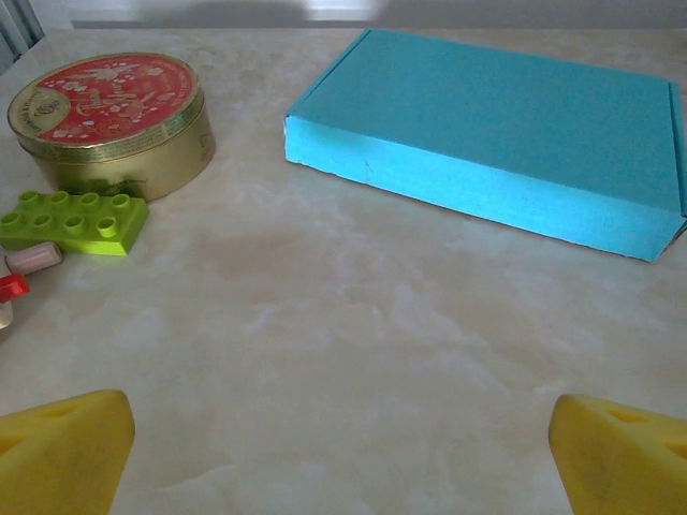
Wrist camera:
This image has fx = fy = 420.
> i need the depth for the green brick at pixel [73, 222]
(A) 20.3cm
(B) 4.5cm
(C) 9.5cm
A
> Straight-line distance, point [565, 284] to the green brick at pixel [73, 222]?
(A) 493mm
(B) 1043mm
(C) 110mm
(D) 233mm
D
